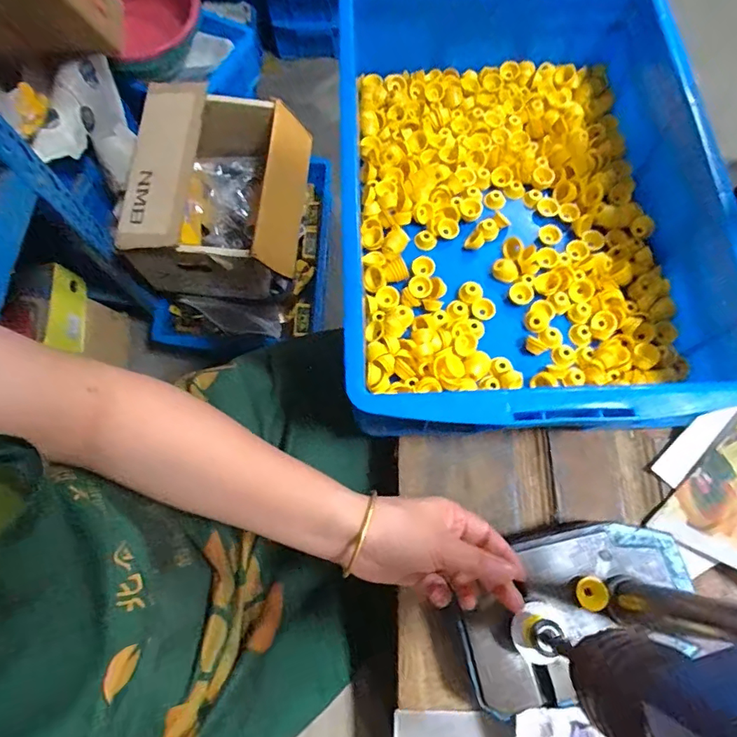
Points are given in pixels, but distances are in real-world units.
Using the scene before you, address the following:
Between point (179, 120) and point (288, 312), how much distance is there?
407 mm

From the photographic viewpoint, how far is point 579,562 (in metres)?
0.403

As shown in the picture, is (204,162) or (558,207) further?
(204,162)

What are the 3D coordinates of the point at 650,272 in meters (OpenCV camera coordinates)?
(0.300, -0.102, 0.512)

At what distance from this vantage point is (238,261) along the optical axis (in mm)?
818

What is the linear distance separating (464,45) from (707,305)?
42.4 centimetres

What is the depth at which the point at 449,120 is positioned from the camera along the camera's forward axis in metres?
0.589

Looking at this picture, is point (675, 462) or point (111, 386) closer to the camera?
point (111, 386)

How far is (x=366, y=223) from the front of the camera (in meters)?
0.537

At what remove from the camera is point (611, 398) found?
37.9 cm

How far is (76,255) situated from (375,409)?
73.2 centimetres

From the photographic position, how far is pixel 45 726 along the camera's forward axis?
0.735 feet

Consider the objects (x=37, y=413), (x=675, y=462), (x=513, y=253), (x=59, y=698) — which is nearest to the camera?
(x=59, y=698)

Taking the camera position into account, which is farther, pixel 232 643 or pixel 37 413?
pixel 232 643

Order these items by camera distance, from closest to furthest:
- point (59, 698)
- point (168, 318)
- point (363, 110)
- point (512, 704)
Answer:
point (59, 698) < point (512, 704) < point (363, 110) < point (168, 318)

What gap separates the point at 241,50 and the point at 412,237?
0.721 meters

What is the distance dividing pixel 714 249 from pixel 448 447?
0.305m

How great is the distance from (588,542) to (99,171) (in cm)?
93.4

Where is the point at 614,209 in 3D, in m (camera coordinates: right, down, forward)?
(0.272, -0.177, 0.535)

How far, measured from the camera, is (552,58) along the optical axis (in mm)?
624

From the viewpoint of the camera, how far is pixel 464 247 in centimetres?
53.8

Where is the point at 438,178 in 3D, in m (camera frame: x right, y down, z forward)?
(0.080, -0.219, 0.556)

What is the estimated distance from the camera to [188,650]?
355mm
